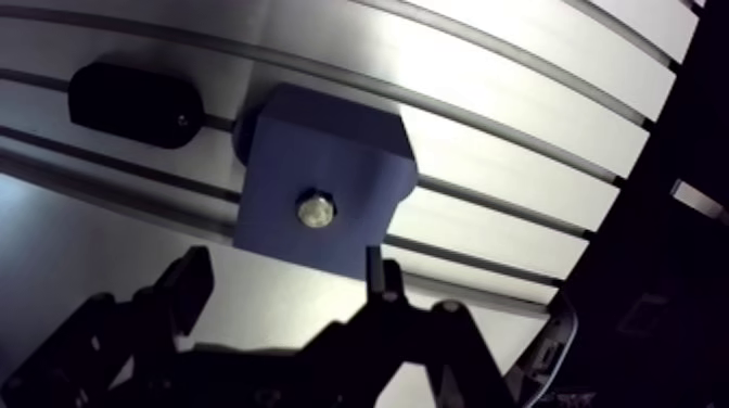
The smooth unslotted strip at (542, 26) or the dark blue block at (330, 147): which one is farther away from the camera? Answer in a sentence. Out of the smooth unslotted strip at (542, 26) and the dark blue block at (330, 147), the one further from the camera is the smooth unslotted strip.
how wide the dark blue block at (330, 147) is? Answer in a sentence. A grasp on the dark blue block at (330, 147) requires a jaw opening of about 7.4 cm.
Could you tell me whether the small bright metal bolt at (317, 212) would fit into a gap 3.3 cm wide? yes
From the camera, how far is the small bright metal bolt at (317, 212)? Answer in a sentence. From the lens, the small bright metal bolt at (317, 212) is about 20.0 cm away.
